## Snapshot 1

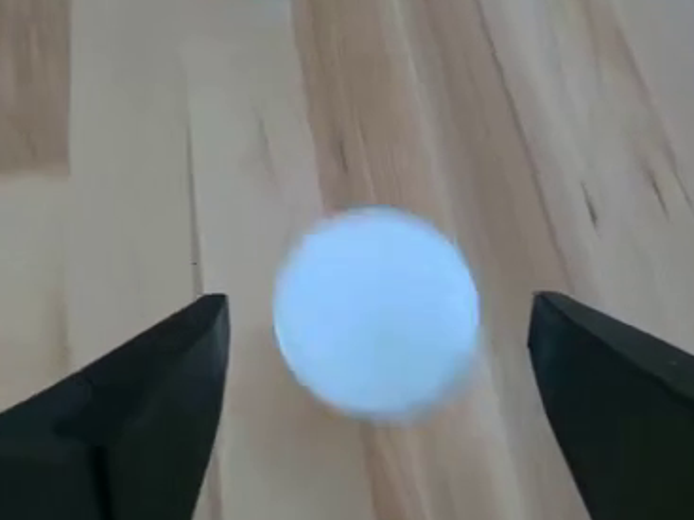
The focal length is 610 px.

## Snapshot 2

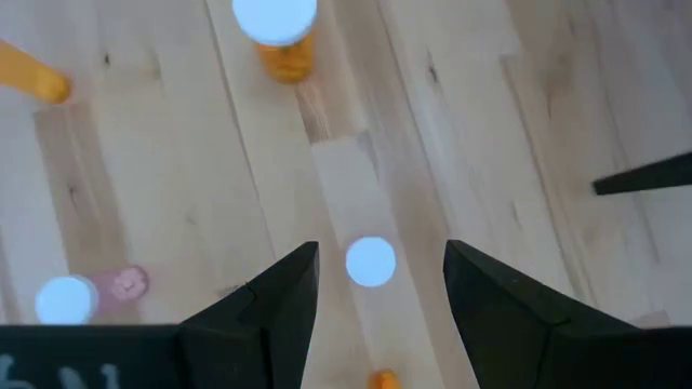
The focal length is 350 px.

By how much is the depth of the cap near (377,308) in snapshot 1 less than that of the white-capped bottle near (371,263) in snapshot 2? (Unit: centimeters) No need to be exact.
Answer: 5 centimetres
